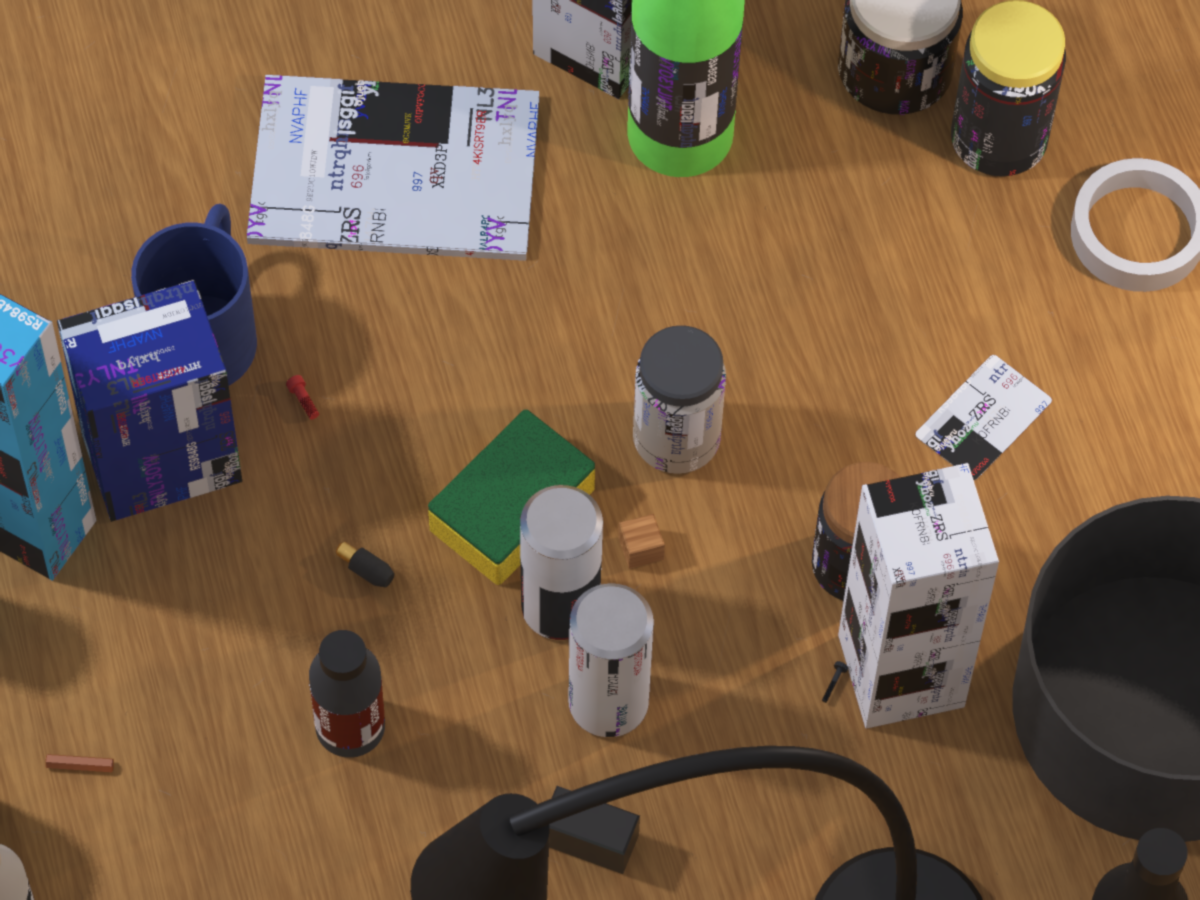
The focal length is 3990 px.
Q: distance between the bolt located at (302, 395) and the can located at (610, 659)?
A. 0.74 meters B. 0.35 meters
B.
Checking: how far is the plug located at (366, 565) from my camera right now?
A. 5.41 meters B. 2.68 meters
B.
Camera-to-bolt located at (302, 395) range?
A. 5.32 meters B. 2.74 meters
B.
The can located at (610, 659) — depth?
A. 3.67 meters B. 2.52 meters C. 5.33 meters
B.
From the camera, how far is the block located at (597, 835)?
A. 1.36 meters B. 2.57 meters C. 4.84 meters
B.
